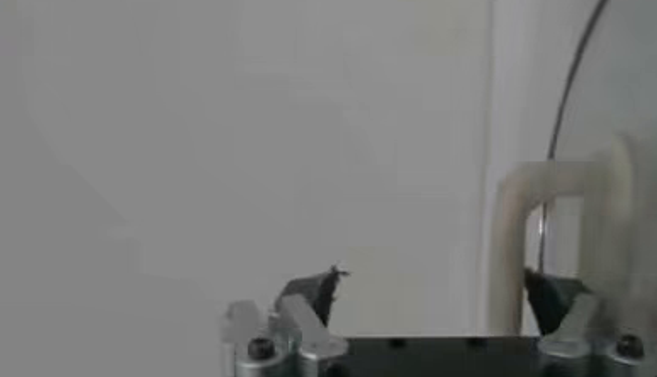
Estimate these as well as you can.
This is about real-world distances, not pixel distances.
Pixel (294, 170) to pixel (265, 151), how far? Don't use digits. three centimetres
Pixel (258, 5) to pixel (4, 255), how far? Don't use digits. thirty-two centimetres
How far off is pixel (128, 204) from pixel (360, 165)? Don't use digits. twenty-two centimetres
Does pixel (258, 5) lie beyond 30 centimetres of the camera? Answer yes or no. yes
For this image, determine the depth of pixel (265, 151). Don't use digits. fifty-four centimetres
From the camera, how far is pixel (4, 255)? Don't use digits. fifty-five centimetres
